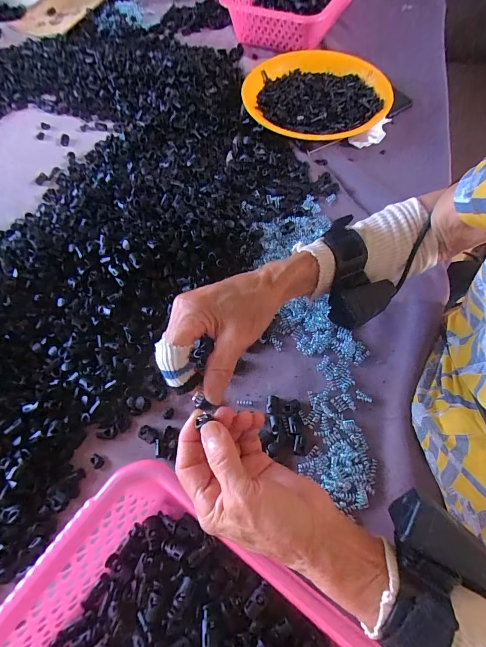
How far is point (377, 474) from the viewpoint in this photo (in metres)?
0.329

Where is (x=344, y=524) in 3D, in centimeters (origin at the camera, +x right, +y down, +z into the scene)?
(7.1, 13.8, 22.5)

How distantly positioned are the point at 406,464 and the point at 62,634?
1.123 feet

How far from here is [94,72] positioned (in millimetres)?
646

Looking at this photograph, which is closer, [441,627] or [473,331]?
[441,627]

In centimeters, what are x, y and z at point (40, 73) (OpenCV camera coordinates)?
(-37.9, -47.3, 67.8)

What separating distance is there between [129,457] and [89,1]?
992 millimetres

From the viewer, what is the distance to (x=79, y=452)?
1.212 feet

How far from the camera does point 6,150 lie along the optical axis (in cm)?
63.1

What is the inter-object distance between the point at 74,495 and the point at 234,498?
0.228 meters

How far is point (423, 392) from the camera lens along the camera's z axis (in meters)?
0.342

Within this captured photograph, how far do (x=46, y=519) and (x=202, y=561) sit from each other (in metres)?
0.164

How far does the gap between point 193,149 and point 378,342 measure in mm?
415

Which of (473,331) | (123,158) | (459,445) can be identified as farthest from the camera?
(123,158)

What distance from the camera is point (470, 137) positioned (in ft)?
4.995

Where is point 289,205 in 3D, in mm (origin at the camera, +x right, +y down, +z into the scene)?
(72, -174, 497)

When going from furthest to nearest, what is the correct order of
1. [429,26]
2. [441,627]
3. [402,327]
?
[429,26] → [402,327] → [441,627]

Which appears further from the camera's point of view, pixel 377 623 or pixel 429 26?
pixel 429 26

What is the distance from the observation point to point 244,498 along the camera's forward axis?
0.681ft

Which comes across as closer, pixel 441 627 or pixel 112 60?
pixel 441 627

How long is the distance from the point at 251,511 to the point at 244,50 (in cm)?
82.6

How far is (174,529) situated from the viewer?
0.310 metres

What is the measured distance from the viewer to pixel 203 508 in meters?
0.232
